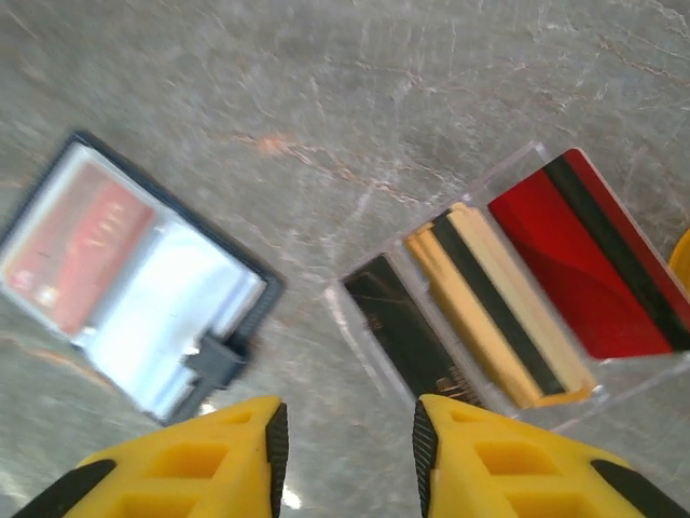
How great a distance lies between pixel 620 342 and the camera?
6.63 inches

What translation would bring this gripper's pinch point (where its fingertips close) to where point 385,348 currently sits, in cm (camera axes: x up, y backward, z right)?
(-0.6, -9.4, 1.6)

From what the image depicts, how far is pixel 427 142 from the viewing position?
230 mm

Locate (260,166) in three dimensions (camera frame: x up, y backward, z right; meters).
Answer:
(0.050, -0.239, -0.050)

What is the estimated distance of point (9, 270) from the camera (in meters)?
0.238

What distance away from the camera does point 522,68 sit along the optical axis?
227mm

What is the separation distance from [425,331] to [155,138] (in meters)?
0.189

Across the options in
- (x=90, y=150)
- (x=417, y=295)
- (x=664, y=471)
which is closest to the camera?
(x=417, y=295)

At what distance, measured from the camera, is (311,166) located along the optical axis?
9.29 inches

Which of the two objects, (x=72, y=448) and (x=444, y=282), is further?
(x=72, y=448)

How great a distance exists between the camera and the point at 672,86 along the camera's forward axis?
0.219m

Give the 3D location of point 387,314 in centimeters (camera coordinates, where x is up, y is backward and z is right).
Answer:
(-2.6, -18.4, 1.7)

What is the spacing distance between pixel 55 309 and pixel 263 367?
12.2 cm

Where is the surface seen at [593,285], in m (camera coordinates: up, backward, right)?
(-0.012, -0.163, 0.095)

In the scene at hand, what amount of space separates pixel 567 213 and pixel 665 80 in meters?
0.127

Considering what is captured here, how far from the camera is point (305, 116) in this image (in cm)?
23.7

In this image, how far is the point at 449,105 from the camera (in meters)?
0.230

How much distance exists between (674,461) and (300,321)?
20.5 cm

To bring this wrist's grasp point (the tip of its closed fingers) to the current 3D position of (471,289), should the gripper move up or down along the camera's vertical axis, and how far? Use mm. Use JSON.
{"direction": "up", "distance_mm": 21}

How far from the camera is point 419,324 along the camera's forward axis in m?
0.181

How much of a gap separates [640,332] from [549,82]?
0.457 feet

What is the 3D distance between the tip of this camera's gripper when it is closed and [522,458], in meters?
0.037

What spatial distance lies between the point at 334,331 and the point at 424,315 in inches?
2.64

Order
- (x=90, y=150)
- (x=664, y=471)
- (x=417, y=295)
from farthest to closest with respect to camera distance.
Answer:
(x=90, y=150)
(x=664, y=471)
(x=417, y=295)

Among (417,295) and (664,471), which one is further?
(664,471)

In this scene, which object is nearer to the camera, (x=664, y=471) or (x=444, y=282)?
(x=444, y=282)

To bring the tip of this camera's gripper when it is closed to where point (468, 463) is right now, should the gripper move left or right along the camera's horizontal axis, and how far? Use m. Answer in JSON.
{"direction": "right", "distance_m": 0.017}
